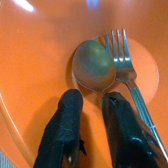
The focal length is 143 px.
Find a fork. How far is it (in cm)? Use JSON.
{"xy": [121, 59], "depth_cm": 14.4}
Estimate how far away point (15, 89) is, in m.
0.093
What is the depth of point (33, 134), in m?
0.087
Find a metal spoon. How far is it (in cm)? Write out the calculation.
Position in the image: (93, 66)
Endpoints: (75, 50), (112, 83)
Apparent size = sqrt((112 - 75)^2 + (83 - 50)^2) = 50 px
Real size: about 4.5 cm
Depth = focal length * real size / apparent size = 143 * 4.5 / 50 = 12.9 cm
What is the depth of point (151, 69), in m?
0.144
